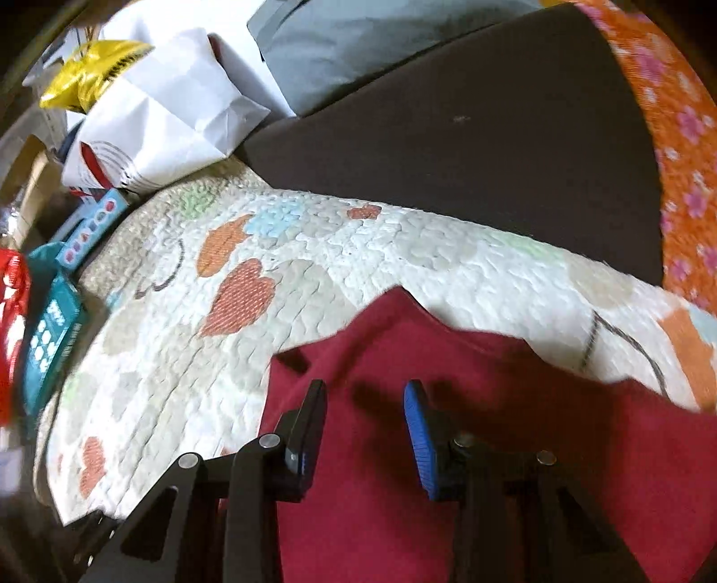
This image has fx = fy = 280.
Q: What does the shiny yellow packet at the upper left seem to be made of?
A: It seems to be made of thin, glossy plastic film or foil.
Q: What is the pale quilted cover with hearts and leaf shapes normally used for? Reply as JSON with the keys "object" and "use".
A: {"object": "quilted cover", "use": "covering a bed or other furniture"}
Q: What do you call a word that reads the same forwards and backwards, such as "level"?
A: A word that reads the same in both directions is called a palindrome.
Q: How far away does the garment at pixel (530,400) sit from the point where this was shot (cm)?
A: That's 11.6cm.
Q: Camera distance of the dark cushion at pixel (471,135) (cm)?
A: Around 20.9cm.
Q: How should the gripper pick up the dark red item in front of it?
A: Pinch a raised fold between the jaws and lift slowly so that it doesn't slip or drag the cover underneath.
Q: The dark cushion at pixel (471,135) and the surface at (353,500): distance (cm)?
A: Roughly 29.8cm in a straight line.
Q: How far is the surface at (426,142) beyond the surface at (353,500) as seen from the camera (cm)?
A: About 14.0cm further away.
